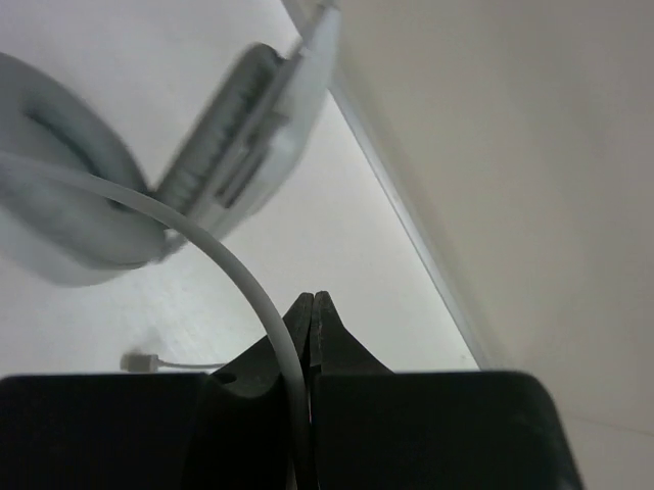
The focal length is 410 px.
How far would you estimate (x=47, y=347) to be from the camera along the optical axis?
0.372 meters

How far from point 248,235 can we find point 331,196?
0.451 feet

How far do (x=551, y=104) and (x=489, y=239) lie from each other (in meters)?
0.212

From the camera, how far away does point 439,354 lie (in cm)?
64.6

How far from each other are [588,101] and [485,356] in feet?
1.514

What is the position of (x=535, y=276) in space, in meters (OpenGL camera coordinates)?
(0.292, -0.040, -0.566)

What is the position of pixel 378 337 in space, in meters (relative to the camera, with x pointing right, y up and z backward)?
(0.071, -0.129, -0.582)

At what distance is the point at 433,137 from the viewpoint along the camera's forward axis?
22.06 inches

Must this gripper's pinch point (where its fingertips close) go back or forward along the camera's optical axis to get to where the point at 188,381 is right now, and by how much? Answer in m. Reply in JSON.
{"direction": "back", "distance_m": 0.115}

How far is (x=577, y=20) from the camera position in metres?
0.377

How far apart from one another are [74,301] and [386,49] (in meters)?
0.477

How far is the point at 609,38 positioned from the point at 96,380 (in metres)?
0.481

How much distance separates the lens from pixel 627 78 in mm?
375

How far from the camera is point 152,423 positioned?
3.1cm

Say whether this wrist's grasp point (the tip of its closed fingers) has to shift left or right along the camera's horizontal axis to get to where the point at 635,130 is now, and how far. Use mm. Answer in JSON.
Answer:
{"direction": "right", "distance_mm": 307}

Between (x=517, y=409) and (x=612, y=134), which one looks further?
(x=612, y=134)

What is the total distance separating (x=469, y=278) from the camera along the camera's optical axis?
2.164 feet

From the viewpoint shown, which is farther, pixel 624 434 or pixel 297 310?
pixel 624 434

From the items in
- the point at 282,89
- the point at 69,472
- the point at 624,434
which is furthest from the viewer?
the point at 624,434

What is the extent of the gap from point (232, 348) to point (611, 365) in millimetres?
519

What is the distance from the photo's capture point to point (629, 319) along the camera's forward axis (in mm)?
504

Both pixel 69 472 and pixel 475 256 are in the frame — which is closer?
pixel 69 472

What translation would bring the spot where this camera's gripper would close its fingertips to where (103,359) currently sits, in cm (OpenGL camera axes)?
(-21.7, -9.1, -24.6)

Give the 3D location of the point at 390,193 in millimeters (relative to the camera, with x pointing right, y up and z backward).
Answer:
(96, 85, -631)

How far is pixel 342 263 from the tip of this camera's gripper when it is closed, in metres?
0.415

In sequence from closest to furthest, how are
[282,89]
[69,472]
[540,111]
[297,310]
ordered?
[69,472] → [297,310] → [282,89] → [540,111]

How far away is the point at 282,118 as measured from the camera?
0.562 ft
